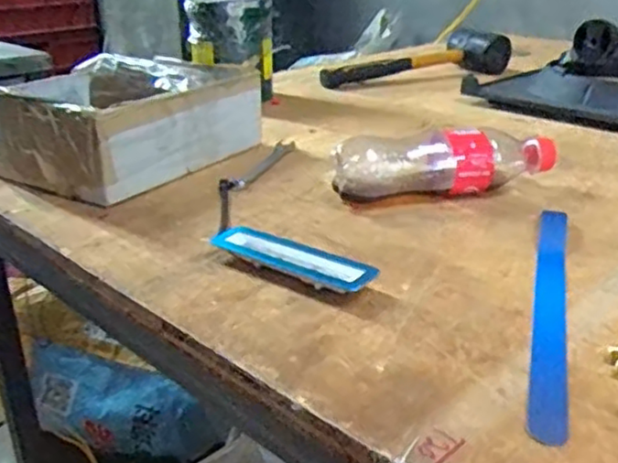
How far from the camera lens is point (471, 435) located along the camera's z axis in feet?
0.985

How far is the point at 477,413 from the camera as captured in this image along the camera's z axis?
314mm

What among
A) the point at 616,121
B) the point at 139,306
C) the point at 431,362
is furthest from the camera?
the point at 616,121

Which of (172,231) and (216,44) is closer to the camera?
(172,231)

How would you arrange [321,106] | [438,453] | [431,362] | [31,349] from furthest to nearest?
[31,349] → [321,106] → [431,362] → [438,453]

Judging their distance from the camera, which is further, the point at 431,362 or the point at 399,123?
the point at 399,123

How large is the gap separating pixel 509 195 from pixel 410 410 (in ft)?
0.990

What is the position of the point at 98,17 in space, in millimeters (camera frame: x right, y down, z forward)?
(-589, -598, 1887)

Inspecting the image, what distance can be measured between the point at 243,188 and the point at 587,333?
0.996 ft

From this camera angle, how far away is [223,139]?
0.633 m

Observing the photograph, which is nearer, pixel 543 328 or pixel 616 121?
pixel 543 328

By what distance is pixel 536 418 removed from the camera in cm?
30.8

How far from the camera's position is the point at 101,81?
2.042 ft

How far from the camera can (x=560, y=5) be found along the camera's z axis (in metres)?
1.280

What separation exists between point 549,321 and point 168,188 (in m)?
0.328

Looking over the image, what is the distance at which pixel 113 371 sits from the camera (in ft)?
3.825

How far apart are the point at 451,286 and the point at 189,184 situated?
0.262m

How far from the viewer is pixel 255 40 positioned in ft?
2.723

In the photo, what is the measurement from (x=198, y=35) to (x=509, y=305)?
1.873 feet

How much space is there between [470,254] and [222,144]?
274 millimetres

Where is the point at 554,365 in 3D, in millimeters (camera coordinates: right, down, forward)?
(126, 69, 348)

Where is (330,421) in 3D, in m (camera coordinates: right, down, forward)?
(0.010, 0.087, 0.311)

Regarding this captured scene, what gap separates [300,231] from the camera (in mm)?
497
